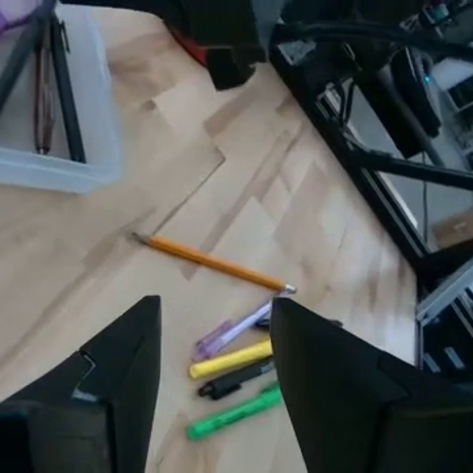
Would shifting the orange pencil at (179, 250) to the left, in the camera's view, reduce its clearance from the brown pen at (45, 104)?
yes
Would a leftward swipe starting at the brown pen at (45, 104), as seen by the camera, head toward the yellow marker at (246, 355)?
no
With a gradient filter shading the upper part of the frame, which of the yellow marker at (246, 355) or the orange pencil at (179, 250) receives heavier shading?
the orange pencil
